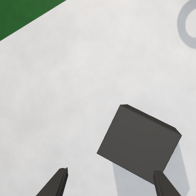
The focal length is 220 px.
nearer the camera? the surface at (81, 13) or the box at (139, 142)
the box at (139, 142)

From the camera's viewpoint, is the surface at (188, 75) closer in than the surface at (40, 40)?
yes

Give an estimate of the distance between the surface at (68, 159) and the surface at (24, 99). In inches, please. No need to be exact. Don't use digits.
four inches

